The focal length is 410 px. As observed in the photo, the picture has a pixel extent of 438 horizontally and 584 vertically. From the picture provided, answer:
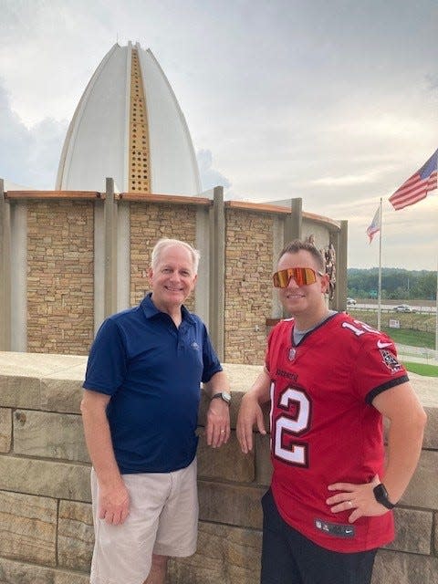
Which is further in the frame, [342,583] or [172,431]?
[172,431]

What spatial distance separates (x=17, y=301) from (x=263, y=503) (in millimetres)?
13081

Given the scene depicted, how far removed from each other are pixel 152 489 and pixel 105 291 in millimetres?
11430

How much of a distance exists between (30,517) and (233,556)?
1.14m

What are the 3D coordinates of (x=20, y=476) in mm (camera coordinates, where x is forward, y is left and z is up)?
(2252, 1096, -1020)

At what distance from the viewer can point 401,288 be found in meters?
76.4

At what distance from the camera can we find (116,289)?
12938 mm

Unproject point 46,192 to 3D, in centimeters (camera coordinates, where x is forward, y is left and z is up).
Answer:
(1263, 535, 309)

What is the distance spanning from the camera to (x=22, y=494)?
2258mm

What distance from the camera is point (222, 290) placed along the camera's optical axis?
13289 millimetres

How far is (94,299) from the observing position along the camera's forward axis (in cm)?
1300

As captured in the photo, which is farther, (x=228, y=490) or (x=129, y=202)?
(x=129, y=202)

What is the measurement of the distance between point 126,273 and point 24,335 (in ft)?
12.4

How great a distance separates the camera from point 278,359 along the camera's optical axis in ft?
5.21

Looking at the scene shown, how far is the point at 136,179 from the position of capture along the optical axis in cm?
1884

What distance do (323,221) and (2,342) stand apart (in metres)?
12.0

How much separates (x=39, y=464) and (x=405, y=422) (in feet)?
6.29

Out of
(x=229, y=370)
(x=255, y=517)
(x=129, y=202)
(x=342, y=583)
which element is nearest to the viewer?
(x=342, y=583)

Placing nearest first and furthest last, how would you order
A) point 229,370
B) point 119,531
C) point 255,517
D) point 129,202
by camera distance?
point 119,531, point 255,517, point 229,370, point 129,202

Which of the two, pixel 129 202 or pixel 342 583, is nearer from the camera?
pixel 342 583

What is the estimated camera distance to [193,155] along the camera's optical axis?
21984mm

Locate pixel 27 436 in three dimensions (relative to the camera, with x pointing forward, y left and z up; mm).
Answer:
(2232, 1046, -791)

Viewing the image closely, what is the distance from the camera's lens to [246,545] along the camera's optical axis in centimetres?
204
